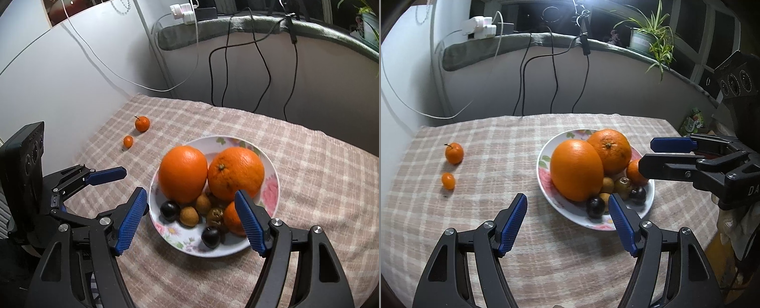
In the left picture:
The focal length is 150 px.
How much larger is the depth of the surface at column 260, row 204 than that of the plate at column 213, row 251?
Answer: 2.5 cm
Say which is nearer to the lens: the surface at column 281, row 42 or the surface at column 231, row 223.
Answer: the surface at column 231, row 223
Which one is closer to the lens, the surface at column 314, row 96 or the surface at column 107, row 254, in this image?
Answer: the surface at column 107, row 254
Between the surface at column 186, row 111 and the surface at column 168, row 245, what's closest to the camera?
Answer: the surface at column 168, row 245
